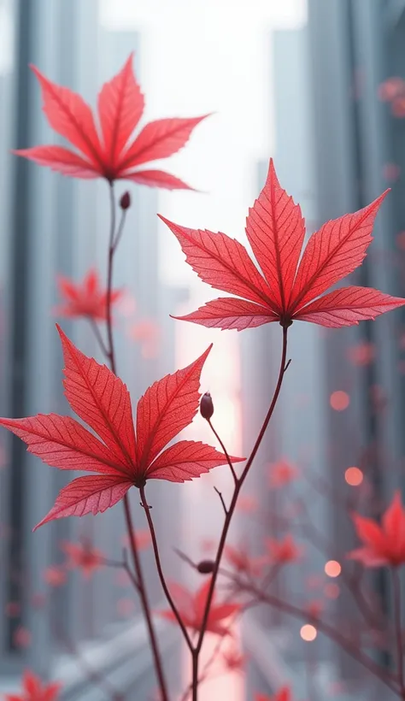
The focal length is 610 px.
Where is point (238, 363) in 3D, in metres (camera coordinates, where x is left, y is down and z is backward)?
(-0.20, 0.07, -3.37)

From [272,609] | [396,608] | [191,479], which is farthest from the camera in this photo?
[272,609]

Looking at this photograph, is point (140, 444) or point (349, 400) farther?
point (349, 400)

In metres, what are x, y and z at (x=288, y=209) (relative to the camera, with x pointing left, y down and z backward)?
(-0.04, -0.06, -0.26)

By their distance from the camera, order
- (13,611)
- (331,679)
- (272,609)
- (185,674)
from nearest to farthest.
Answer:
1. (13,611)
2. (331,679)
3. (185,674)
4. (272,609)

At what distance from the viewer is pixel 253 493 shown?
3.35 m

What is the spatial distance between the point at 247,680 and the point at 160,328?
1793 millimetres

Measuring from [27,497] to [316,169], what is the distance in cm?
131

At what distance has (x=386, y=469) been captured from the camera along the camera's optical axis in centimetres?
144

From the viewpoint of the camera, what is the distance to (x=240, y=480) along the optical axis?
0.26m

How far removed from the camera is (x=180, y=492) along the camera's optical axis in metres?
3.82

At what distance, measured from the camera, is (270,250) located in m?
0.27

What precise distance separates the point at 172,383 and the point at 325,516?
1778mm

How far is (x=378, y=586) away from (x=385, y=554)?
1138mm

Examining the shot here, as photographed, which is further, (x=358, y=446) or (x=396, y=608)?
(x=358, y=446)

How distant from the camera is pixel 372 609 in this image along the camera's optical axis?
54.6 inches

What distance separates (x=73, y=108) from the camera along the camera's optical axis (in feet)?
1.41

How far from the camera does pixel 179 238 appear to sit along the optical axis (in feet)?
0.87

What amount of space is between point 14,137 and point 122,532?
1.56m

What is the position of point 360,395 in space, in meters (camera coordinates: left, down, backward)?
(-0.43, 0.12, -1.65)

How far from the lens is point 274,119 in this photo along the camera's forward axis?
9.68 feet

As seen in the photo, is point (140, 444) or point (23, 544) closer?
point (140, 444)

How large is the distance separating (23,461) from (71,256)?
68cm
